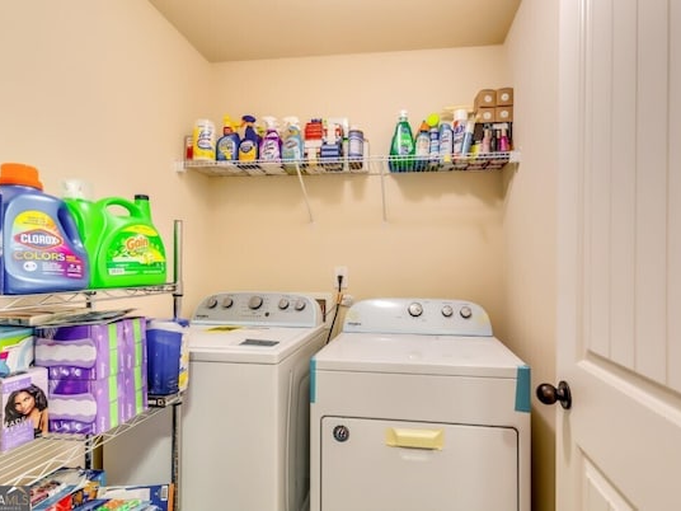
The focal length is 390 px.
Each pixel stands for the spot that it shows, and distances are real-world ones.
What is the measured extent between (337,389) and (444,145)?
125cm

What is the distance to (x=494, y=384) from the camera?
123cm

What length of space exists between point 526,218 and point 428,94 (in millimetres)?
958

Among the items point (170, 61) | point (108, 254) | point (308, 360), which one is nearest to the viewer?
point (108, 254)

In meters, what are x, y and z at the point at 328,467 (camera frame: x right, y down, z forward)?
(-0.04, 0.72, 1.33)

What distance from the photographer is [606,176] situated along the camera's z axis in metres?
0.77

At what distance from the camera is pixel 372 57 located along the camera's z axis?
2.19 meters

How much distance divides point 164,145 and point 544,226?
5.74 ft

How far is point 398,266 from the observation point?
85.3 inches

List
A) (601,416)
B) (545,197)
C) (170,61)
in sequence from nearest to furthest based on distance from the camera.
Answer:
(601,416) < (545,197) < (170,61)

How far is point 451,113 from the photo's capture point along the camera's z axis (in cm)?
200

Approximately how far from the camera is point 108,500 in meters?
1.15

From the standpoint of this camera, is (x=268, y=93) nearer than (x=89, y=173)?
No

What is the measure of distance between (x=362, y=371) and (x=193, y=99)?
1.76 metres

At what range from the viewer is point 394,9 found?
1803mm

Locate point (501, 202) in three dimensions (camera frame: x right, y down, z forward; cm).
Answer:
(88, -29, 206)

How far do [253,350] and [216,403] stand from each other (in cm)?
21

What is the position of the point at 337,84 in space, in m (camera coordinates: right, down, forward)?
(-0.01, -0.98, 2.22)

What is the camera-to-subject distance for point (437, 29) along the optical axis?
195 cm

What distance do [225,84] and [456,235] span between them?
1.64m

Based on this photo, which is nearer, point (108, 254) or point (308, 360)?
point (108, 254)

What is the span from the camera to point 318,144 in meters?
1.99
